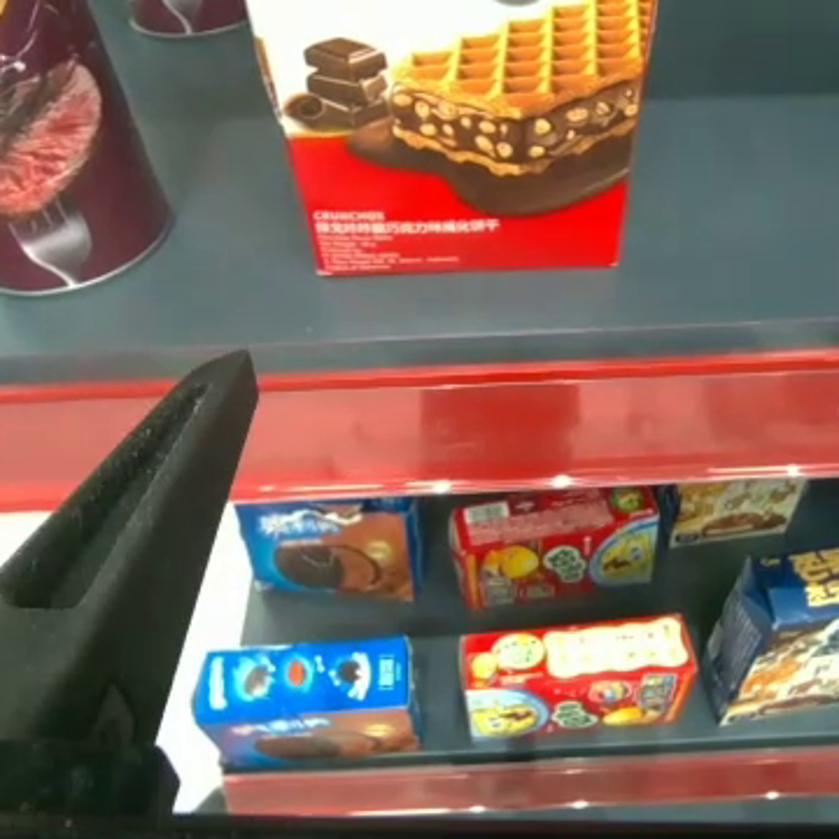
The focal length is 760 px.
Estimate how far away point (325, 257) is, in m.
0.24
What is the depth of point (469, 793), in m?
0.53
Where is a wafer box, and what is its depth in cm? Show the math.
Position in the image: (455, 106)
Edges: (287, 137), (635, 137)
Apparent size = 635 − 287 = 348 px
True size ≈ 9.6 cm
Distance = focal length × true size ÷ apparent size = 760 × 9.6 ÷ 348 = 21.0 cm
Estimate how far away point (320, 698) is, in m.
0.47
